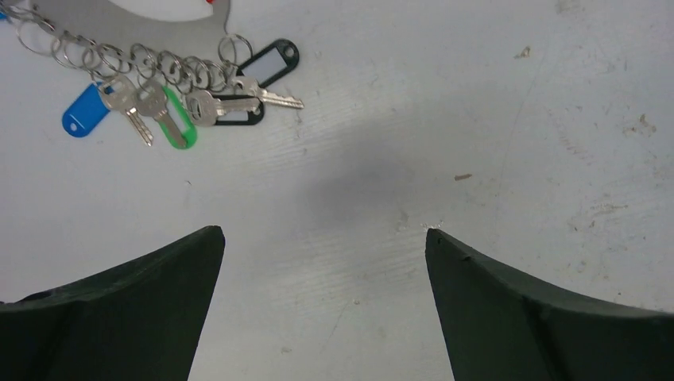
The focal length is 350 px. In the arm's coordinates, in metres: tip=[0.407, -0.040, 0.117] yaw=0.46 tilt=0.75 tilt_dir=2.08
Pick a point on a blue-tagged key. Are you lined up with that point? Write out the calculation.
Blue-tagged key: at (87, 110)
Going straight down, the gripper lands at: (337, 197)
Offset right in the picture ≈ -0.185 m
Offset up in the picture ≈ 0.064 m
Picture right, in the arm's axes = (cos(yaw), sin(yaw)) = (cos(0.46), sin(0.46)) = (0.896, 0.444)
Picture up, in the arm's axes = (-sin(yaw), cos(yaw)) = (-0.444, 0.896)
Move = offset right × picture right + offset up × picture up = -0.185 × (0.896, 0.444) + 0.064 × (-0.444, 0.896) = (-0.194, -0.025) m
New position = tip + move = (0.407, -0.040) + (-0.194, -0.025) = (0.213, -0.065) m
Distance to move = √((-0.194)² + (-0.025)²) = 0.196 m
Lined up (within 0.02 m)? 0.196 ≥ 0.02, so no
